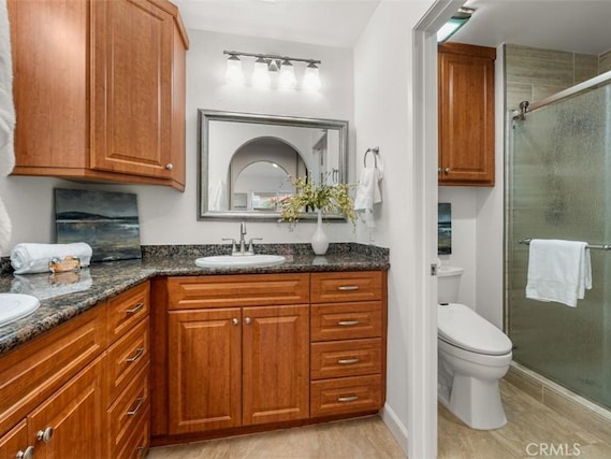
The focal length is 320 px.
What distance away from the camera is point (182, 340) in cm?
156

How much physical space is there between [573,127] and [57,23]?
9.12ft

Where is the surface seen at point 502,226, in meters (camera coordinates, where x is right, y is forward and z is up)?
(1.42, 2.23, 0.02)

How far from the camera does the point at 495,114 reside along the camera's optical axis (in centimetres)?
226

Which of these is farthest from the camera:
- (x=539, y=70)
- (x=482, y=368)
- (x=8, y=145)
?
(x=539, y=70)

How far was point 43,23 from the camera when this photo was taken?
1.39 metres

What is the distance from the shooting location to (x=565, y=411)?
5.85 ft

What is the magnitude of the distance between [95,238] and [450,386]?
89.7 inches

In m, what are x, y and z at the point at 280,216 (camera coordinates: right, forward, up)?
(-0.17, 2.20, 0.09)

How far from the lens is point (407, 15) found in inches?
59.5

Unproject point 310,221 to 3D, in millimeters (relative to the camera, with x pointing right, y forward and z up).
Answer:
(42, 2269, 54)

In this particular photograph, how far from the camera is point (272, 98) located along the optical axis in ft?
7.34

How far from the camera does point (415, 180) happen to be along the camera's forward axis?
1453mm

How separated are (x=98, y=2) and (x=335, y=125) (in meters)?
1.44

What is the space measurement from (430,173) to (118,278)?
4.64 ft

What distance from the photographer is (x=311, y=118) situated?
2259 millimetres

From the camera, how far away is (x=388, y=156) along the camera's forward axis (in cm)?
175

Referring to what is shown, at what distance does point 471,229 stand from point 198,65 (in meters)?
2.32

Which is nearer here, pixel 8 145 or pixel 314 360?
pixel 8 145

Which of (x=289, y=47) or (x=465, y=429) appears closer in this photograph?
(x=465, y=429)

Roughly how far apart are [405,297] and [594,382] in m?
1.30

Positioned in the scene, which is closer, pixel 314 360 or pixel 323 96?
pixel 314 360

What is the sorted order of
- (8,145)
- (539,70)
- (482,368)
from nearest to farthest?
(8,145)
(482,368)
(539,70)
